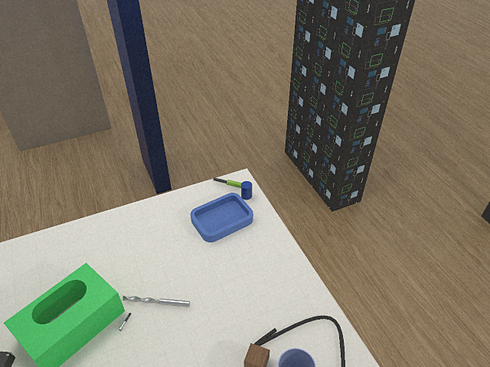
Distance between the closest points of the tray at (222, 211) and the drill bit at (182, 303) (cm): 12
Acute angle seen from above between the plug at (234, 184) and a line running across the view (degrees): 19
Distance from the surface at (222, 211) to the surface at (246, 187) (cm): 7
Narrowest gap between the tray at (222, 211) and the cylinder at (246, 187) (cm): 1
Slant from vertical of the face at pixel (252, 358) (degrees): 90
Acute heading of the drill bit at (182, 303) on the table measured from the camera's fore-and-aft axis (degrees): 84
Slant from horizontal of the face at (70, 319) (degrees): 0
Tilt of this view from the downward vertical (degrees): 46
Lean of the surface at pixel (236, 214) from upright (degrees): 90
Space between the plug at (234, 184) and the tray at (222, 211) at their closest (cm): 3
